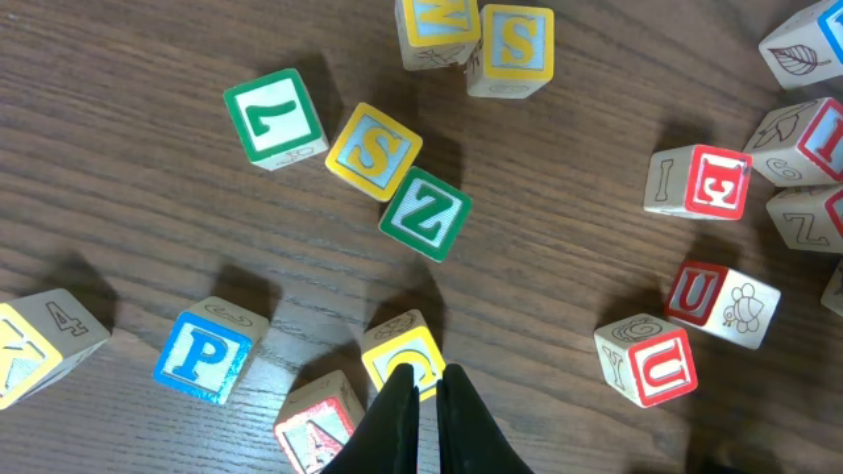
Q1. If the block seen at (510, 61) tows the blue-lettered cube seen at (217, 333) behind it, which way is the pair heading in the image, left or right?
A1. Right

Q2. Scanning the photo from the right edge inward, does the block seen at (510, 61) show up earlier than the blue-lettered cube seen at (217, 333)?
A2. Yes

